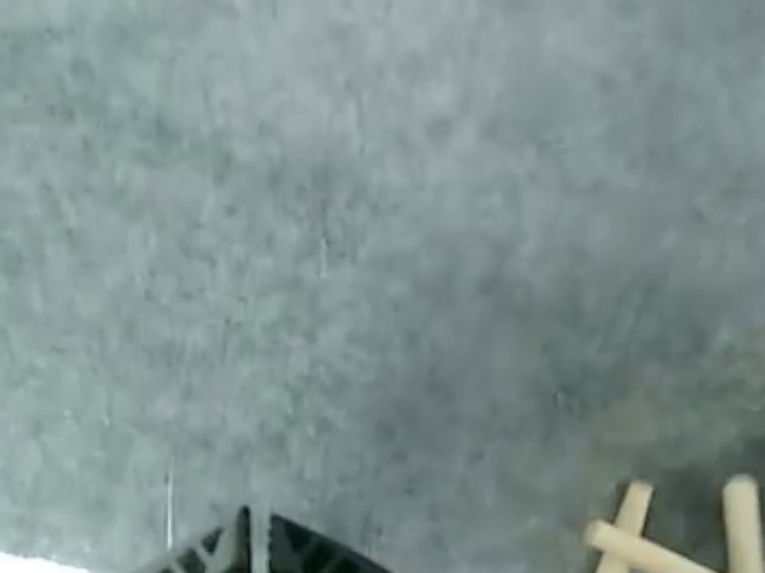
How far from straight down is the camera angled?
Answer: 7 degrees
